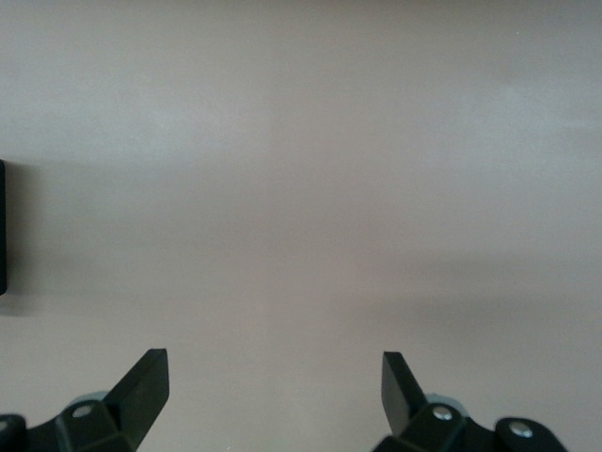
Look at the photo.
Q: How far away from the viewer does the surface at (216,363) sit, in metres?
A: 0.602
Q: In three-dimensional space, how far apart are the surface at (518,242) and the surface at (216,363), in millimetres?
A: 523
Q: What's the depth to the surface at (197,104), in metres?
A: 0.550
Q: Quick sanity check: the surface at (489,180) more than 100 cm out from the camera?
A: No.
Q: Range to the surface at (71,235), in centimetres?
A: 58.0
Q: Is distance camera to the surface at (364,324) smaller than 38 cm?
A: No.
